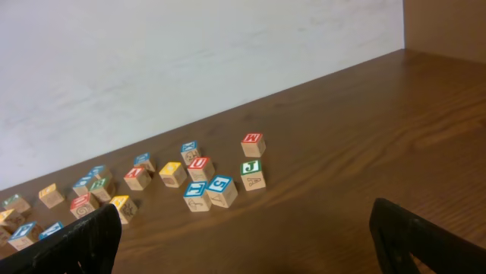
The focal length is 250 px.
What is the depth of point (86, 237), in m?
0.073
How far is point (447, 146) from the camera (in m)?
0.318
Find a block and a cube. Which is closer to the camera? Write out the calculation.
Block: at (252, 174), depth ≈ 34.3 cm
Cube: at (254, 145), depth ≈ 41.0 cm
Compare the depths: 34.3 < 41.0
Closer: block
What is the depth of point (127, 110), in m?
0.579
